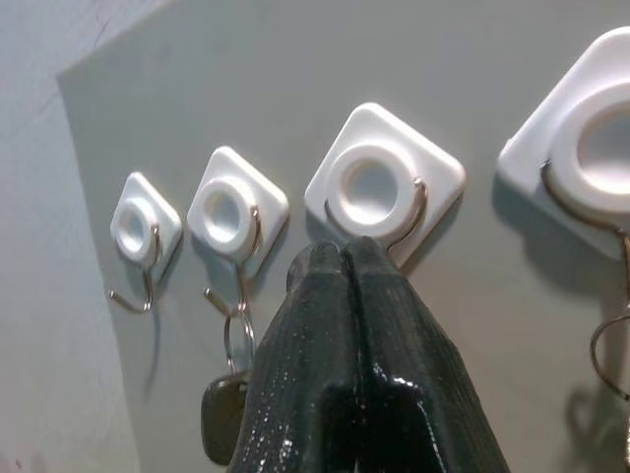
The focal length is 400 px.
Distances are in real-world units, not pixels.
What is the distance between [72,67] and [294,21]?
5.89 inches

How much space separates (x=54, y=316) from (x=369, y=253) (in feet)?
0.912

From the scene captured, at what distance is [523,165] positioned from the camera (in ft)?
0.337

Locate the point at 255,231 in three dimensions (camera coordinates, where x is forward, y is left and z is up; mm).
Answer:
(151, 23, 0)

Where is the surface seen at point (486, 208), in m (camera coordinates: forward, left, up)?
(0.111, -0.048, 0.007)

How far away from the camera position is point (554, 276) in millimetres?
104

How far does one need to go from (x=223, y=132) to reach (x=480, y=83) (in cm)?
9.8

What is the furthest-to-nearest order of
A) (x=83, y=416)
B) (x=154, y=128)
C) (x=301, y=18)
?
(x=83, y=416) > (x=154, y=128) > (x=301, y=18)

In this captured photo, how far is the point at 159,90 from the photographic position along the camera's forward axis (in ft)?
0.594

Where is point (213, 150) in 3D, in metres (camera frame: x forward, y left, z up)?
(0.166, 0.042, 0.034)

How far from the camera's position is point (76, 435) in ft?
0.921

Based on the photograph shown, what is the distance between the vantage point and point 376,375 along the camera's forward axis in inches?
2.29

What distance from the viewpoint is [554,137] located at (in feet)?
0.315

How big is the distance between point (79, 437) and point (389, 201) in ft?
0.944

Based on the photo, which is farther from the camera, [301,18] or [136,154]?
[136,154]

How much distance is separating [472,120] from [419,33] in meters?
0.031

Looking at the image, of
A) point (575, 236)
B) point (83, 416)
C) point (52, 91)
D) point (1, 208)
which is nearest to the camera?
point (575, 236)

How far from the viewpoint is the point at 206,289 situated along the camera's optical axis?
0.581 feet

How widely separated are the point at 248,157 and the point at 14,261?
265mm

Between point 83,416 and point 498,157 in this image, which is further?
point 83,416

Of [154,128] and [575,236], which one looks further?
[154,128]

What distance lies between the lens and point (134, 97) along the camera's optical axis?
0.193 m

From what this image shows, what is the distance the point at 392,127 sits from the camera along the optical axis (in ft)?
0.389
